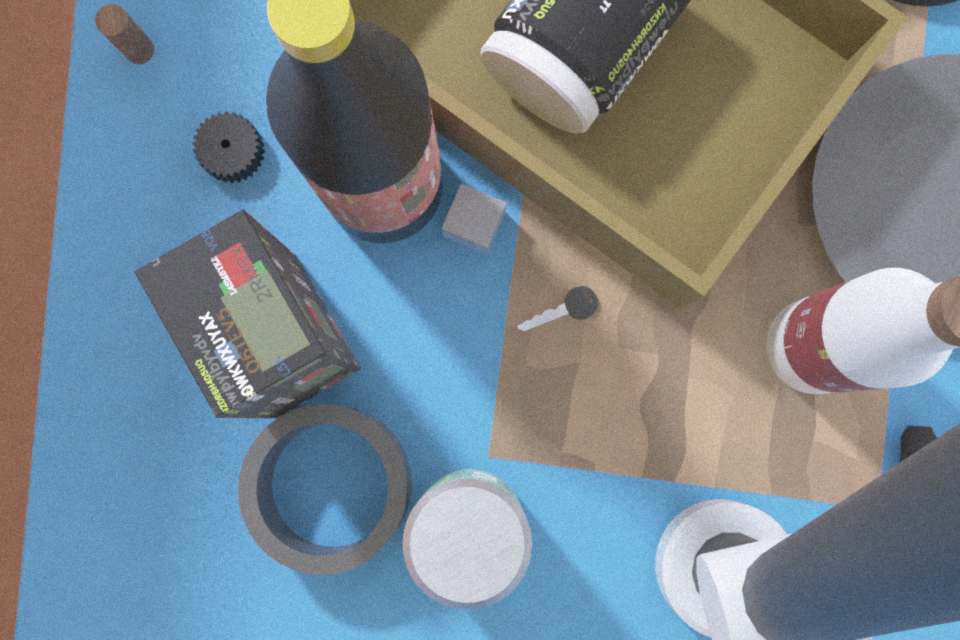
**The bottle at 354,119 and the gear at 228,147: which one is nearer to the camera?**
The bottle.

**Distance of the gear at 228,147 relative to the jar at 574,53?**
approx 222 millimeters

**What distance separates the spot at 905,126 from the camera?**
Roughly 701 millimeters from the viewpoint.

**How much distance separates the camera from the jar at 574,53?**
Its depth is about 621 millimeters.

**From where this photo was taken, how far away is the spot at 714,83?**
Around 706 millimeters.

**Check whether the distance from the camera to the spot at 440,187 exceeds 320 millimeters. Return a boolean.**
true

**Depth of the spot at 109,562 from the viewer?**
I'd say 683 millimeters.

